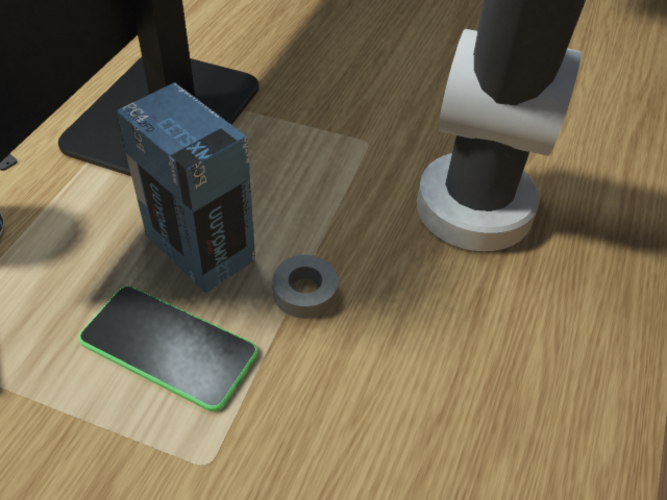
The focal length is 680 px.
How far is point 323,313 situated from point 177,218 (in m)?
0.159

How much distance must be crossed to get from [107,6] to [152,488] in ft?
1.451

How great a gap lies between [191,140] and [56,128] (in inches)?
13.02

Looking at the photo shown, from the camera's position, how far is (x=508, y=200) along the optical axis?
2.211 feet

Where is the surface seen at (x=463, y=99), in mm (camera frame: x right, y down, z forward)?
(110, -128, 579)

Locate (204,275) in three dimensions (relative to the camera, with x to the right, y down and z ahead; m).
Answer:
(-0.119, 0.024, 0.616)

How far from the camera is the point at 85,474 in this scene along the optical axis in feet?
1.690

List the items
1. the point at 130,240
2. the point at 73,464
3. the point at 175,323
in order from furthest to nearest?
the point at 130,240, the point at 175,323, the point at 73,464

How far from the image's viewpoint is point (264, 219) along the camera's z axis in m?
0.702

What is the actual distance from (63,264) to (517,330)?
43.8 cm

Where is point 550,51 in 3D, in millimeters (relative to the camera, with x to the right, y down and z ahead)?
(161, -147, 511)

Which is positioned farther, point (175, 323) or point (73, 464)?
point (175, 323)

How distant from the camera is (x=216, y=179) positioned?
550 mm

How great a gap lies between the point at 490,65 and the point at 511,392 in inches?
10.69

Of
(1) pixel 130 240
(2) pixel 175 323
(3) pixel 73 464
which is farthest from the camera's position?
(1) pixel 130 240

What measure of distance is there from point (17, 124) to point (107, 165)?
16.9 cm

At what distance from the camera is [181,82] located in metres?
0.765

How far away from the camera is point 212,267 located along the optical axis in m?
0.617

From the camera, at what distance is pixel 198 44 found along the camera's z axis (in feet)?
3.002

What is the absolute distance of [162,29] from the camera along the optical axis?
2.270ft

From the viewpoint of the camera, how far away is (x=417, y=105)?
84.1 cm

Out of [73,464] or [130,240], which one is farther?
[130,240]
